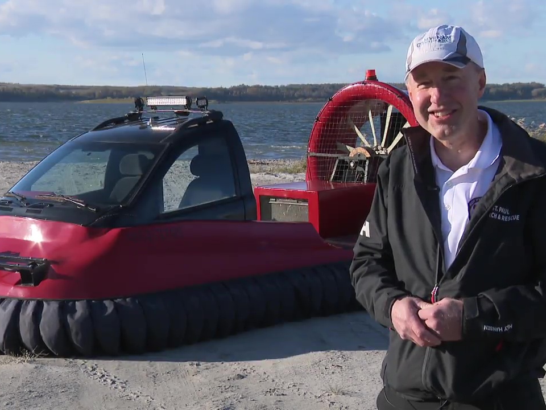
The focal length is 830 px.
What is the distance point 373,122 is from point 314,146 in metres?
0.63

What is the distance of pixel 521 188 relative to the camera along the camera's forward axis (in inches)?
83.5

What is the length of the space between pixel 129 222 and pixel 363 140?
3232 millimetres

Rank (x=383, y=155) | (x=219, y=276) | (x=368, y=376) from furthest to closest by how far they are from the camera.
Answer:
(x=383, y=155) → (x=219, y=276) → (x=368, y=376)

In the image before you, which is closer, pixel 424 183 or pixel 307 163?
pixel 424 183

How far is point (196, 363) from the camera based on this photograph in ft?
15.6

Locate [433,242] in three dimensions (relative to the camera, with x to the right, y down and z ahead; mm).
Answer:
(424, 99, 2197)

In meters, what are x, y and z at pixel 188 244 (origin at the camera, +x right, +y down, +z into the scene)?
(-0.54, 0.25, 5.30)

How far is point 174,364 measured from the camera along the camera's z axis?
15.5 feet

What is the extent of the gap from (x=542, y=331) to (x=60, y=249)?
3.43 meters

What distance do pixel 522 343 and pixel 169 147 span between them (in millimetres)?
3730

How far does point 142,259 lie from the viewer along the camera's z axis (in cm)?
500

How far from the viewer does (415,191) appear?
2238 millimetres

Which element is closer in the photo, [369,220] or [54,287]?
[369,220]

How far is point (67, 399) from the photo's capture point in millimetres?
4163

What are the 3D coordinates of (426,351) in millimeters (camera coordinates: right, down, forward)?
(406, 387, 2201)

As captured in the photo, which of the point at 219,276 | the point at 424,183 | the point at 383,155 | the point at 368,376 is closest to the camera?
the point at 424,183

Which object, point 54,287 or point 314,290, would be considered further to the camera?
point 314,290

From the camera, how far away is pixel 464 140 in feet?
7.30

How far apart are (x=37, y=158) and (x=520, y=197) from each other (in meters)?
22.1

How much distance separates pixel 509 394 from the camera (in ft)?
7.11

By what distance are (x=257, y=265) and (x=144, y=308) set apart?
1.04 meters

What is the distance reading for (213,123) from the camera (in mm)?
5989
